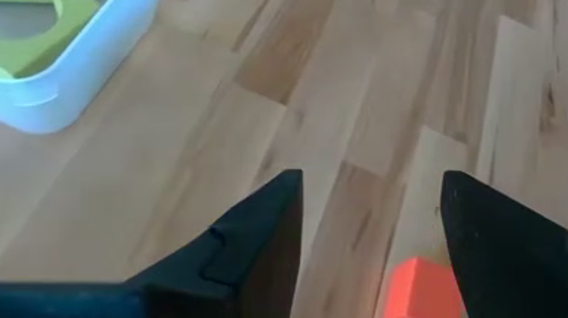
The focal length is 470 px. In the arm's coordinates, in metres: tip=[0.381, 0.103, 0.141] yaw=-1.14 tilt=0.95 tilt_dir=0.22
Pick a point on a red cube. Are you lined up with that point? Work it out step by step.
Red cube: at (423, 298)
Going straight down, the gripper lands at: (276, 312)
Error right in the image: about 0.069 m
Error up in the image: about 0.005 m
Image right, in the arm's axes = (cos(yaw), sin(yaw)) = (cos(-1.14), sin(-1.14)) = (0.418, -0.909)
Image up, in the arm's axes = (-sin(yaw), cos(yaw)) = (0.909, 0.418)
Move = error right * image right + error up * image up = 0.069 * (0.418, -0.909) + 0.005 * (0.909, 0.418) = (0.033, -0.061) m
New position = tip + move = (0.381, 0.103) + (0.033, -0.061) = (0.414, 0.042) m
Length of the move = sqrt(0.033^2 + (-0.061)^2) = 0.069 m
Lined up (within 0.02 m)? 0.069 >= 0.02, so no
